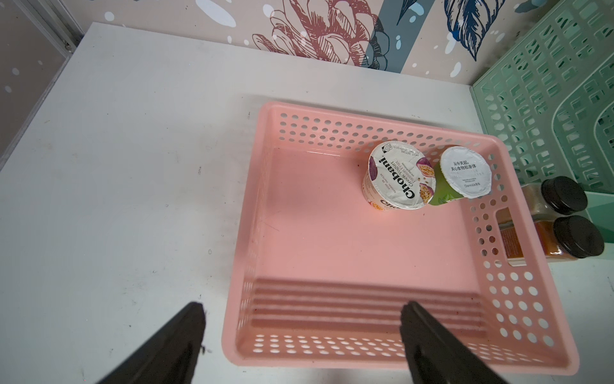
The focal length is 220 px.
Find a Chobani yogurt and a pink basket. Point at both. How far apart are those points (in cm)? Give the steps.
Chobani yogurt: pixel (399, 178), depth ~ 28.4 cm
Pink basket: pixel (333, 261), depth ~ 28.8 cm
Offset across the image ~ 13.6 cm
Depth offset = 28.8 - 28.4 = 0.4 cm
Straight-line distance = sqrt(offset across the image**2 + depth offset**2) = sqrt(13.6**2 + 0.4**2) = 13.6 cm
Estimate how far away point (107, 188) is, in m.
0.286
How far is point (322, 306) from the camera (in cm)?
26.8
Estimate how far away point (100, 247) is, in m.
0.260
